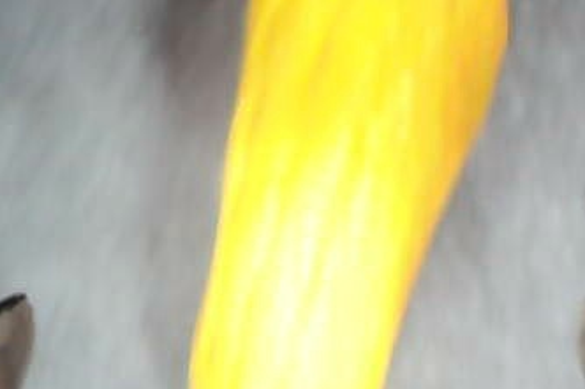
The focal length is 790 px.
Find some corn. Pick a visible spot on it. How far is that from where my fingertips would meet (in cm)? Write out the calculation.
Where the fingertips would meet: at (321, 317), depth ≈ 13.4 cm
Corn: at (344, 203), depth ≈ 12.4 cm
Ahead = object depth - fingertip depth = 12.4 - 13.4 = -1.0 cm
Right of the fingertips ≈ 0.4 cm
Down from the fingertips ≈ -2.0 cm
Total distance = √(ahead² + right² + down²) = √((-1.0)² + 0.4² + (-2.0)²) = 2.3 cm
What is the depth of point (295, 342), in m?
0.131
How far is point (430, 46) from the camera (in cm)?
12.0
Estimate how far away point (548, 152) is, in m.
0.158
